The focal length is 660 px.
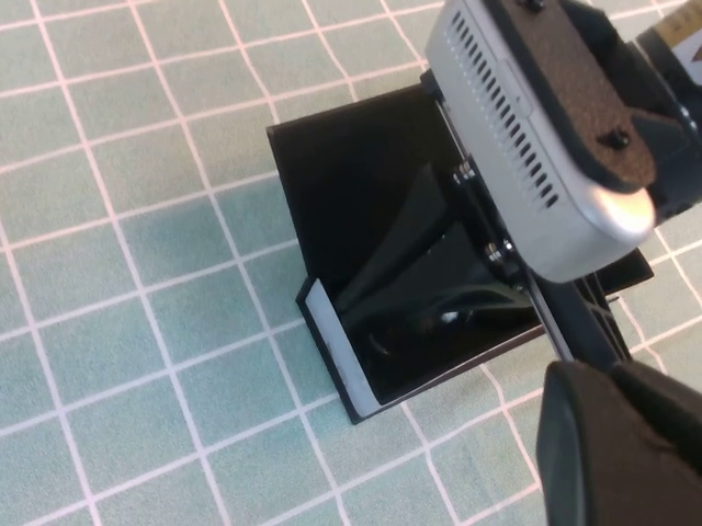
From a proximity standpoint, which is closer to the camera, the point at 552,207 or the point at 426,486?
the point at 552,207

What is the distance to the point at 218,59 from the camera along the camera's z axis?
1.230 ft

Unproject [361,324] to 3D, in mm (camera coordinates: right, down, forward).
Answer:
(6, 23, 290)

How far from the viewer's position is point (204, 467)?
0.963 feet

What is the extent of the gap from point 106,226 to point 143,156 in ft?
0.14

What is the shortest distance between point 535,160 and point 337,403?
7.81 inches

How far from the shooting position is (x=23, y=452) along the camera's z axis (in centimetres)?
28.1

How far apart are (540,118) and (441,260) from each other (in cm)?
8.8

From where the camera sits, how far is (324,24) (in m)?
0.40

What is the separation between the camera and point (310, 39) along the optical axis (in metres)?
0.39

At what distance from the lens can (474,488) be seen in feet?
1.03

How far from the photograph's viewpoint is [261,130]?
0.36 meters

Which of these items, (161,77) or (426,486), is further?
(161,77)

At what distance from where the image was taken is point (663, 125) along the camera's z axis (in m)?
0.16

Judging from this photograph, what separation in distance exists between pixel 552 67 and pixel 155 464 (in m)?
0.23

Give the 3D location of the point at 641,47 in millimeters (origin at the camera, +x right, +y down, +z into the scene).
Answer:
(84, -64, 190)

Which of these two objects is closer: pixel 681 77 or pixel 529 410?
pixel 681 77
